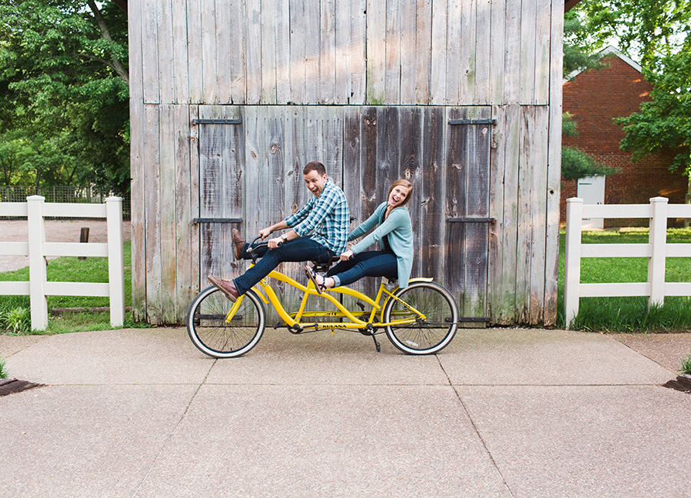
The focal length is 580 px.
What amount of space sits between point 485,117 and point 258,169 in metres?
2.57

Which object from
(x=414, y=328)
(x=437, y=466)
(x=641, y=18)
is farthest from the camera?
(x=641, y=18)

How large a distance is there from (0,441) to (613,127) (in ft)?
87.4

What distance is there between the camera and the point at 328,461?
3248 millimetres

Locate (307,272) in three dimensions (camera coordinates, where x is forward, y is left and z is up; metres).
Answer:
(5.22, 0.34, -0.21)

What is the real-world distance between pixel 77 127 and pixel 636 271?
21.7m

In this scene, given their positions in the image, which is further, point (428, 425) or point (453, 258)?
point (453, 258)

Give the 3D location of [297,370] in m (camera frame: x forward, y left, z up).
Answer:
(4.95, 0.41, -1.03)

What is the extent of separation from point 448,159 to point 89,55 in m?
15.4

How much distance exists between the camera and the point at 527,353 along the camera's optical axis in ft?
18.2

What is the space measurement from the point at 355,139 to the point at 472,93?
4.56 ft

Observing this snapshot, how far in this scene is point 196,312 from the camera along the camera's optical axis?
5571 mm

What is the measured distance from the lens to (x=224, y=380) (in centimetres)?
465

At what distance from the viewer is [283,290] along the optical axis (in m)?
6.54

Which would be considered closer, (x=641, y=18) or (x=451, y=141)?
(x=451, y=141)

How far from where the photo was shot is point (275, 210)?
21.1 ft

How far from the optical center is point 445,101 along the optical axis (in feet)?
21.0

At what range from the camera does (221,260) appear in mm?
6453

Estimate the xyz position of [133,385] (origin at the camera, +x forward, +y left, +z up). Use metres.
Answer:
(4.54, 1.65, -1.06)

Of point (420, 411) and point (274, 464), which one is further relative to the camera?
point (420, 411)

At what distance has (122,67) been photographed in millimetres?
18539

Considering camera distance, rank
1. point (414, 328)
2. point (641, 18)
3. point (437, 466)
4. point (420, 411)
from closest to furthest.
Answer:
point (437, 466)
point (420, 411)
point (414, 328)
point (641, 18)

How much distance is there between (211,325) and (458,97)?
3656mm
